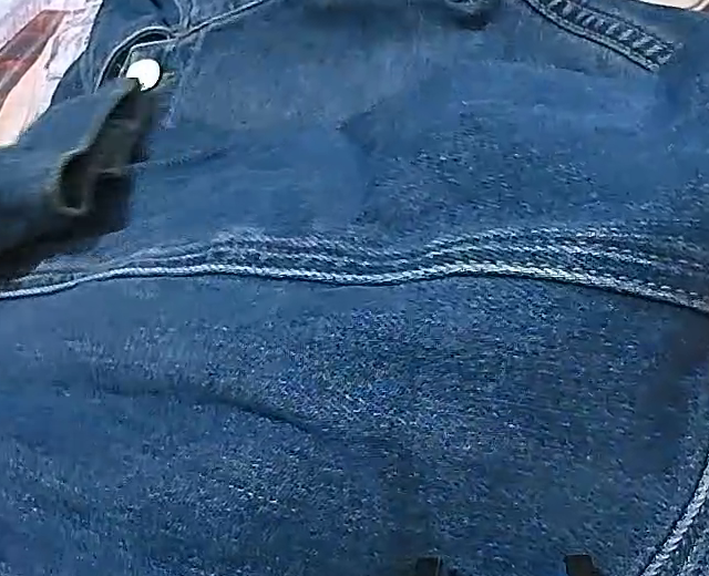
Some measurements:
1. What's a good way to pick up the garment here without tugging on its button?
Pinch a thick seam and lift gently.
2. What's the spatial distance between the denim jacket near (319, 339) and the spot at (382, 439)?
28 millimetres
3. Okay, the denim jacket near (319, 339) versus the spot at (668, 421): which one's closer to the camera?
The spot at (668, 421)
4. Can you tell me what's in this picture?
It's a close-up of a blue denim garment with raised stitched seams and a shiny round button near the upper left, with a bit of a pale patterned surface in the corner.
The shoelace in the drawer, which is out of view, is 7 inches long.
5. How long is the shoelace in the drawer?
The shoelace is 7 inches long.
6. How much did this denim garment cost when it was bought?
I can't tell the price of the garment from the photo.
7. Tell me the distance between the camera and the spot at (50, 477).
157 millimetres
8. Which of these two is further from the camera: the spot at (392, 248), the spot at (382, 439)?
The spot at (392, 248)
